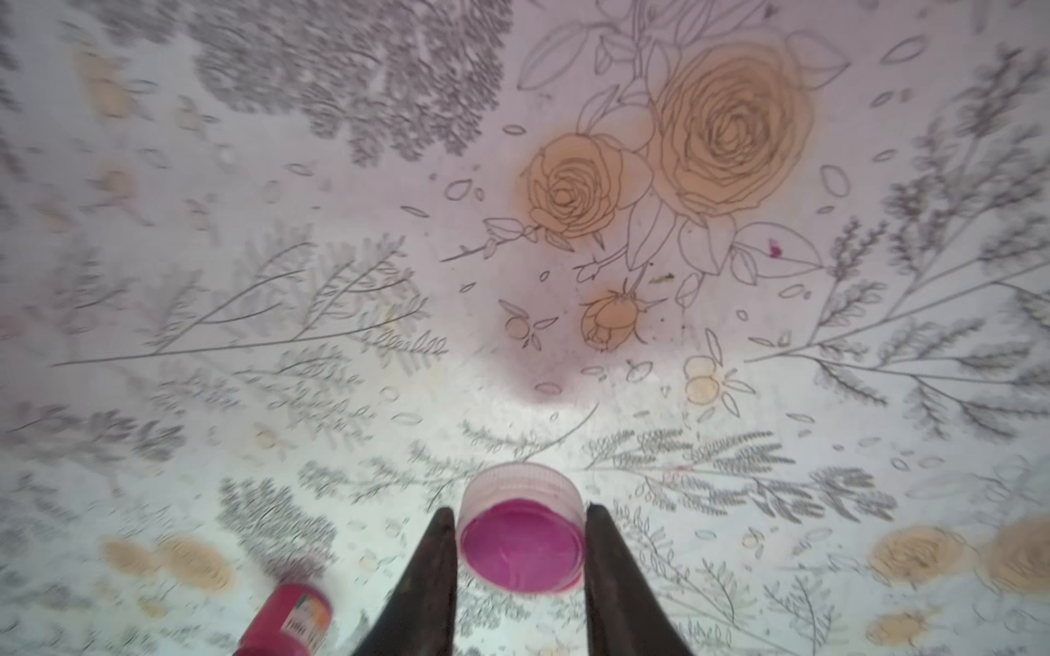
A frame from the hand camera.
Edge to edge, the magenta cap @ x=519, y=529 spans 2.9 cm.
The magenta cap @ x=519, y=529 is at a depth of 8.4 cm.
